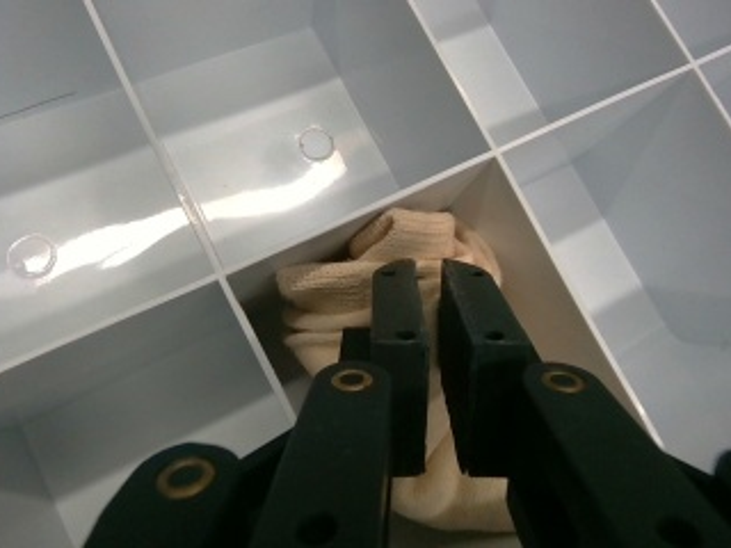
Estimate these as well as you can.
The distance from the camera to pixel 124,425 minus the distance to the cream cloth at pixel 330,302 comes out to three centimetres.
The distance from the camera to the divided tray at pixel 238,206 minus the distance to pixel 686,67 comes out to three centimetres.
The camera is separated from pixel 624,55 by fourteen centimetres.
